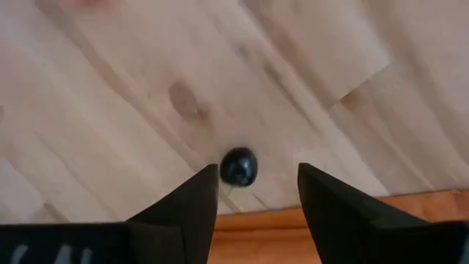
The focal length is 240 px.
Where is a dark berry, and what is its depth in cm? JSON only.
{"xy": [238, 168], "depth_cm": 14.8}
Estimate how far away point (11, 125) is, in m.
0.19
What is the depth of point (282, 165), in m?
0.16
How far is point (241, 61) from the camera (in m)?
0.14
